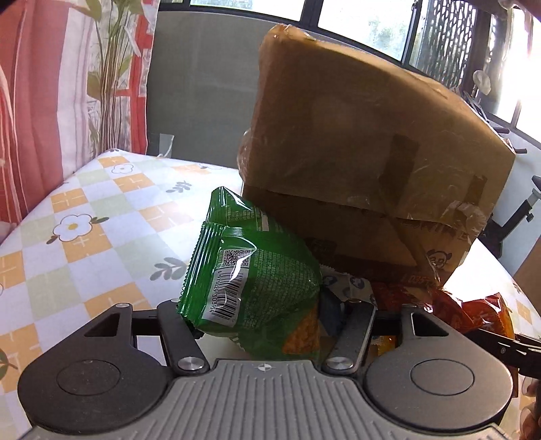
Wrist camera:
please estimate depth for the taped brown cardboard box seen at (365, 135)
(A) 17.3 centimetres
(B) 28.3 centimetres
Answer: (A) 17.3 centimetres
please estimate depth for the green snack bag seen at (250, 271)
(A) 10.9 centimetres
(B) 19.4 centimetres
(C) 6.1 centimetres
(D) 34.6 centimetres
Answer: (A) 10.9 centimetres
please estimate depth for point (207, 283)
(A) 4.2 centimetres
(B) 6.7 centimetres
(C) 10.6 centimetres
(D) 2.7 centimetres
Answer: (C) 10.6 centimetres
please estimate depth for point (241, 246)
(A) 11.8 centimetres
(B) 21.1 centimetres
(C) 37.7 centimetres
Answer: (A) 11.8 centimetres
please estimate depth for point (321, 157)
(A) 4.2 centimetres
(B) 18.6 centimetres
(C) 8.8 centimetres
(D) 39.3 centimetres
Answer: (B) 18.6 centimetres
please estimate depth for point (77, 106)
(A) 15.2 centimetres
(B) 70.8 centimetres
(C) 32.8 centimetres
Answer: (C) 32.8 centimetres
